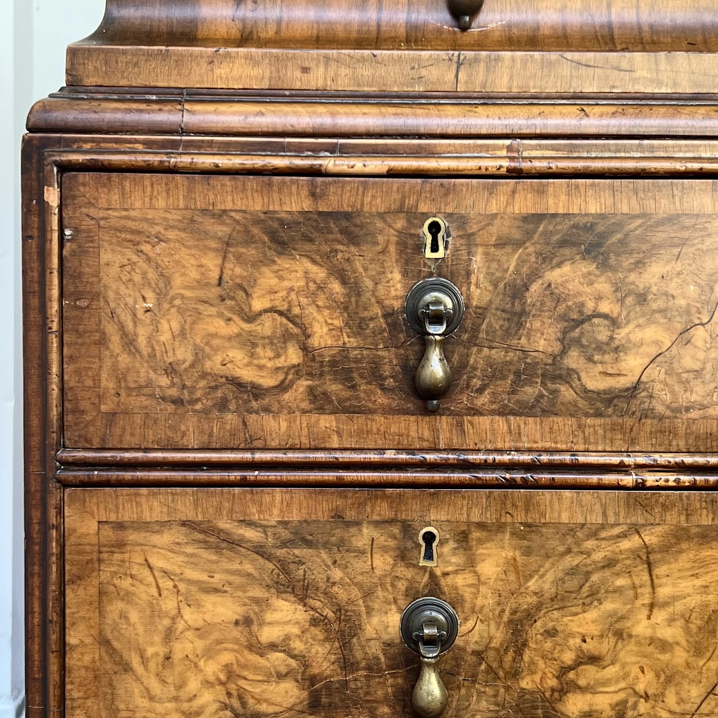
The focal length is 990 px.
The camera depth at the brass hardware seen at (435, 326) is 51.4 cm.
The longest side of the brass hardware seen at (435, 326) is approximately 7.0 cm.
